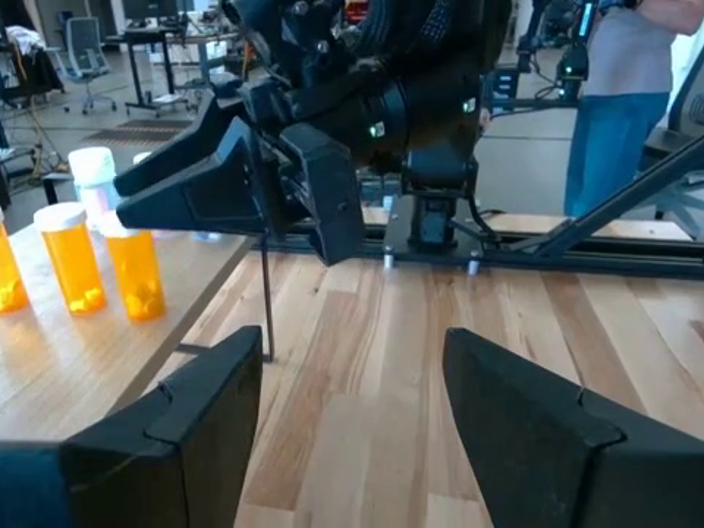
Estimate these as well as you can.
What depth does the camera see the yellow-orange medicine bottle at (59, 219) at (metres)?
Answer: 0.26
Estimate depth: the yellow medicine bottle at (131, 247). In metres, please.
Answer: 0.26
